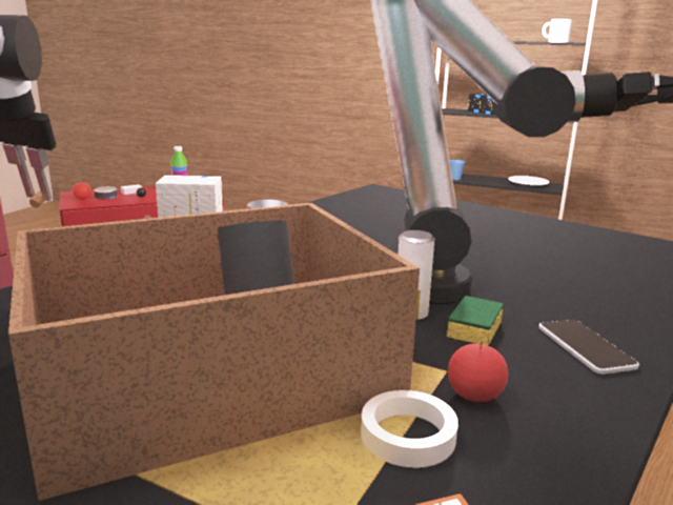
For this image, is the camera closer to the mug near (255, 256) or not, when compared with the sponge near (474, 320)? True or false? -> True.
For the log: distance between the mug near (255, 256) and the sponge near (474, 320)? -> 35.0 centimetres.
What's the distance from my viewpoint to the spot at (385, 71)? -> 90.2 centimetres.
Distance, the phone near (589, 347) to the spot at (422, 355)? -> 23.9 centimetres.
